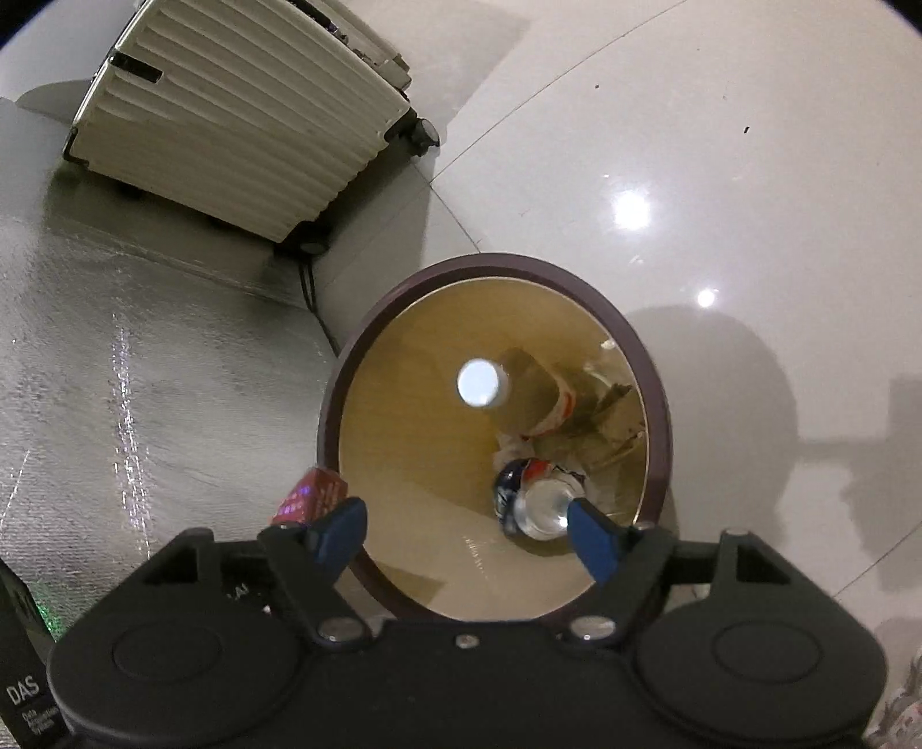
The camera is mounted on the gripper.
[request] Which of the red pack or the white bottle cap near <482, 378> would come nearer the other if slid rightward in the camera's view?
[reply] The red pack.
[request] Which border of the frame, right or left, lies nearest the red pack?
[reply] Left.
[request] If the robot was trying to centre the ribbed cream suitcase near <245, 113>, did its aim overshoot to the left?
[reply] No.
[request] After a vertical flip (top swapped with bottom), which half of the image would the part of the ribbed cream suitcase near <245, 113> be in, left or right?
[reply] Left.
